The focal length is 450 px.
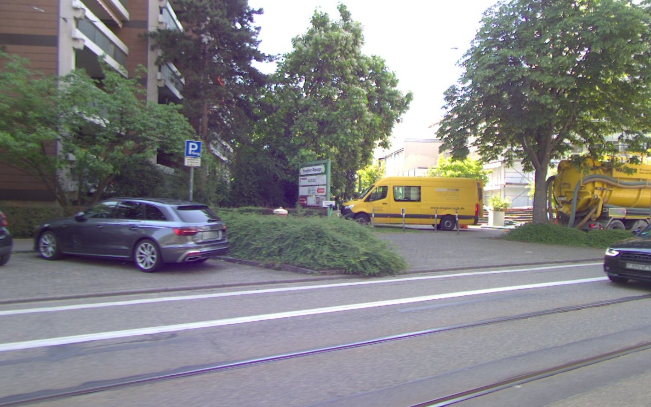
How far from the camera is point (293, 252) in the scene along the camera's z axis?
9.94m

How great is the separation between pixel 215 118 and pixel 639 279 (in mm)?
20737

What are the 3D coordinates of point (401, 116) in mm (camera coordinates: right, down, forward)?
(4509, -4980, 27089)

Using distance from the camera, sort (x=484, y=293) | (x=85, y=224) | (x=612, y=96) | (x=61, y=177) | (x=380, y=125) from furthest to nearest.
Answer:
(x=380, y=125), (x=612, y=96), (x=61, y=177), (x=85, y=224), (x=484, y=293)

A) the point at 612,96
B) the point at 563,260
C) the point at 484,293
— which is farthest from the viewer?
the point at 612,96

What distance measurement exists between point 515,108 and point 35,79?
17399 mm

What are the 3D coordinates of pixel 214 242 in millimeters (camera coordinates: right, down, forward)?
(-2306, 782, 9339)

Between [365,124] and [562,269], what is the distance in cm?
1606

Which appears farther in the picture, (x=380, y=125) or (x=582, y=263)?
(x=380, y=125)

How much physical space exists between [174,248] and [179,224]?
44cm

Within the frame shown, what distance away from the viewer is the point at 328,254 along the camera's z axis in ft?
32.2

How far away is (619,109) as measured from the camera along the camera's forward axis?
19.4 meters

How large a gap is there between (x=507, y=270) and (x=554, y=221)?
9615 millimetres

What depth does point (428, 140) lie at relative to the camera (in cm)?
5345

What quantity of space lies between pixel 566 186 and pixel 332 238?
46.1 feet

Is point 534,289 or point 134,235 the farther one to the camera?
point 134,235

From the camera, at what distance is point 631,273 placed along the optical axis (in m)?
9.85

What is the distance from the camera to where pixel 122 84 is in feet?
42.8

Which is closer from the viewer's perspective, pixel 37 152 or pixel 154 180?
pixel 37 152

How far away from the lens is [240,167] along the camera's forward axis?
76.3ft

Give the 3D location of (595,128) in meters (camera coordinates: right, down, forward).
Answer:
(11.88, -3.19, 20.16)

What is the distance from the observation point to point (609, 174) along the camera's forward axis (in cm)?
1968

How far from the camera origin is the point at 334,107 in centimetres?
2378
